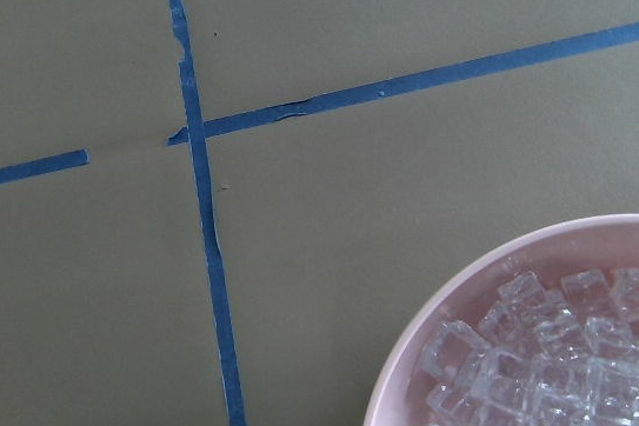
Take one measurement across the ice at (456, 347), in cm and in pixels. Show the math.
Physical size: about 2.8 cm
Opposite edges: (436, 378), (470, 328)
Size in the image = sqrt((470 - 436)^2 + (378 - 328)^2) = 60 px
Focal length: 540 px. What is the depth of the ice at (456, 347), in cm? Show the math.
Distance = focal length * physical size / size in the image = 540 * 2.8 / 60 = 25.2 cm
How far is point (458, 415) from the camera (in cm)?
25.2
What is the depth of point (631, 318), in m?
0.245
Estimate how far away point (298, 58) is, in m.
0.327
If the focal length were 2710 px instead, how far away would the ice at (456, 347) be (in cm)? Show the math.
Distance = focal length * physical size / size in the image = 2710 * 2.8 / 60 = 126.5 cm
